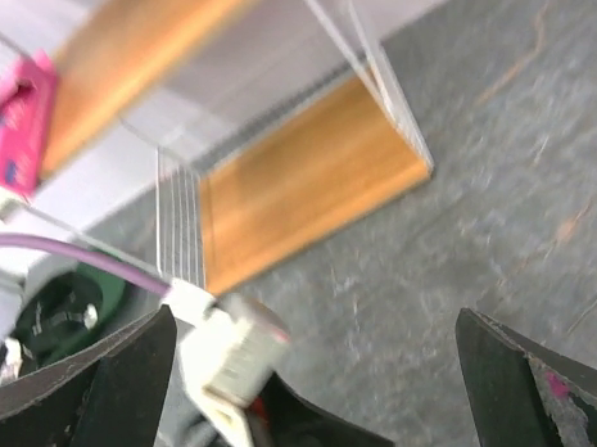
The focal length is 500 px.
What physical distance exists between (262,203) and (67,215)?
0.409 m

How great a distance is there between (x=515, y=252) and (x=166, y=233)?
48.0 centimetres

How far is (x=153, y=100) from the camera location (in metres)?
0.673

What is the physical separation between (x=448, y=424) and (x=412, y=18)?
18.20 inches

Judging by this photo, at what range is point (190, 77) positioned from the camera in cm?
65.1

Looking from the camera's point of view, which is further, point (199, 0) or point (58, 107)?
point (58, 107)

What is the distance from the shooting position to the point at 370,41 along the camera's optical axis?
56.7cm

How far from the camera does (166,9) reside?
1.281 feet

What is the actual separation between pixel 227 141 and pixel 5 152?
33.9cm

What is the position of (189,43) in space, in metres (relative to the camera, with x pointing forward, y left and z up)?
(0.342, 0.072, 0.119)

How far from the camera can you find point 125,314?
2.238 ft

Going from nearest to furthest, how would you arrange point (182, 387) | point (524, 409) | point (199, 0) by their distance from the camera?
point (524, 409)
point (199, 0)
point (182, 387)

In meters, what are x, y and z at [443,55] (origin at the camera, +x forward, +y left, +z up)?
(0.550, -0.159, 0.183)

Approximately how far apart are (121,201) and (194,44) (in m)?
0.533

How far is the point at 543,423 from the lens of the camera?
3.47 inches

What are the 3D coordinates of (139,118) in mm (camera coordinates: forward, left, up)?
(693, 214, 140)

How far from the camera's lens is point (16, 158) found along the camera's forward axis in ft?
1.318

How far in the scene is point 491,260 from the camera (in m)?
0.418

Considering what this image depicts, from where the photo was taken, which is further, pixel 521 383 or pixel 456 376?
pixel 456 376

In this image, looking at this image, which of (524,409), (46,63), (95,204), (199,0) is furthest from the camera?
(95,204)

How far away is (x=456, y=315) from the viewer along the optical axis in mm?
414

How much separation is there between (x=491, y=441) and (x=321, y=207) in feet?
1.412

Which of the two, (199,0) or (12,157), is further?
(12,157)
